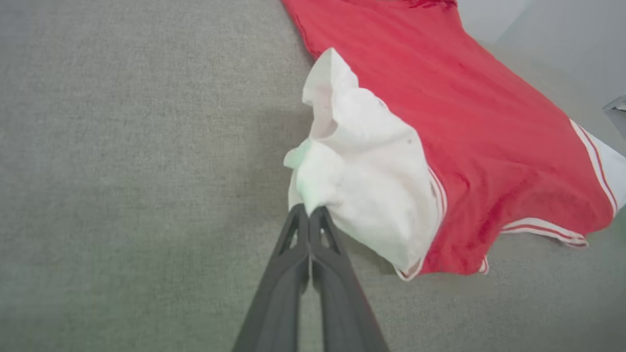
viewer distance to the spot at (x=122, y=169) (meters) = 0.166
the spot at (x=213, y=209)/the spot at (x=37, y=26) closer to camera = spot at (x=213, y=209)
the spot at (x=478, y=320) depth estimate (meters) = 0.192
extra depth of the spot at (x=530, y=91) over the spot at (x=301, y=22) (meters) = 0.043
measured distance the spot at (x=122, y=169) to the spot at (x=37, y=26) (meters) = 0.164
